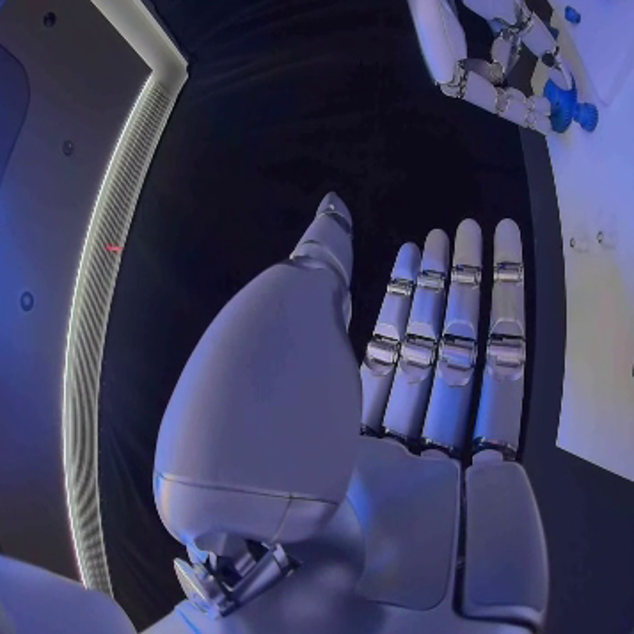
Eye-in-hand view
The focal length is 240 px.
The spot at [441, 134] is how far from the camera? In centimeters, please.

The spot at [441, 134] sits about 61.3 centimeters away.

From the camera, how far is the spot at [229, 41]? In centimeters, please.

The camera is 101.7 centimeters from the spot at [229, 41].

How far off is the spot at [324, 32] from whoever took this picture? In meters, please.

Close to 0.814 meters.

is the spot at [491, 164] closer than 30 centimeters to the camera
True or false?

False.

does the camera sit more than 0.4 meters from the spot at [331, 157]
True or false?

True.

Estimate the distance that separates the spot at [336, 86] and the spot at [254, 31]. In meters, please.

Approximately 0.769 meters.

